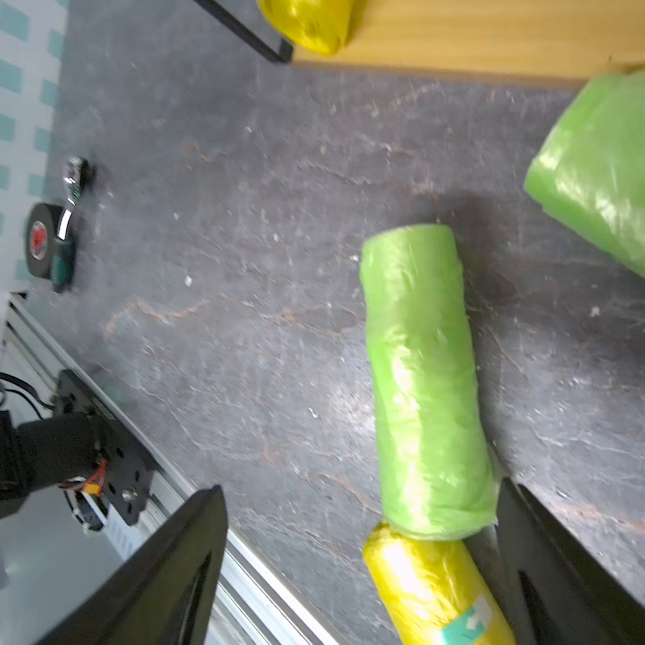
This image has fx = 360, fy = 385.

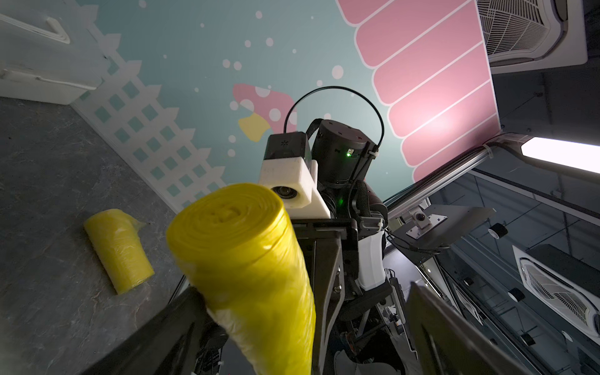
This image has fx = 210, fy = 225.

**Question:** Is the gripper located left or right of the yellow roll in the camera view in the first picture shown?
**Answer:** left

